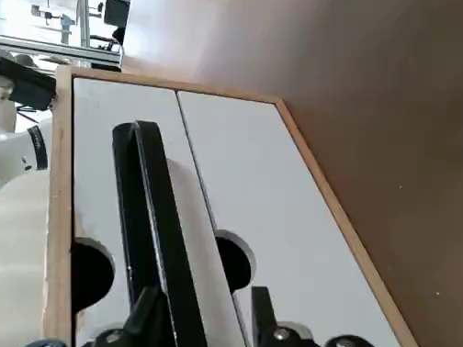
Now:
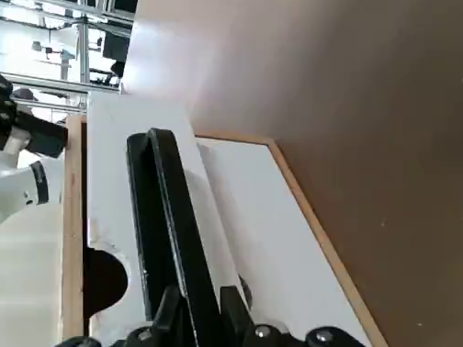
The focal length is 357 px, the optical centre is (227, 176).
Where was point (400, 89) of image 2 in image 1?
[428, 34]
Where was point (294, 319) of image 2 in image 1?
[302, 286]
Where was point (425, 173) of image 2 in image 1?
[454, 129]
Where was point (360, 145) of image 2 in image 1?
[378, 100]
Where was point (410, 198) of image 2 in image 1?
[434, 157]
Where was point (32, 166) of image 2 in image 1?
[30, 131]
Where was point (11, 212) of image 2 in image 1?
[10, 177]
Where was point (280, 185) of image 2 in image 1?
[288, 146]
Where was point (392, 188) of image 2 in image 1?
[414, 147]
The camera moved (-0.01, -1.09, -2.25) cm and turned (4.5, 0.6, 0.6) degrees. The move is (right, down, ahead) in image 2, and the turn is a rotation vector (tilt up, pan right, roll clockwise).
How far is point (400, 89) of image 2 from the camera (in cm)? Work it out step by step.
Same point in image 1: (428, 34)
Lens distortion: small
With the camera's turn undone = (428, 34) rotated by (-4.5, -0.6, -0.6) degrees = (416, 64)
Disparity in y = 64 - 89 = -25 px
Pixels from centre = 64 - 176 = -112 px
Depth = (focal length * move down - pixels from centre * move ahead) / disparity = (357 * (-1.09) - (-112) * (-2.25)) / (-25) = (-389.13 - 252) / (-25) = -641.13 / (-25) = 25.6 cm
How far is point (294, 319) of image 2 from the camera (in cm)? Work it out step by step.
Same point in image 1: (302, 286)
Lens distortion: small
With the camera's turn undone = (302, 286) rotated by (-4.5, -0.6, -0.6) degrees = (301, 316)
Disparity in x = 301 - 294 = 7 px, too small to triangulate
Estimated depth: about 23.3 cm
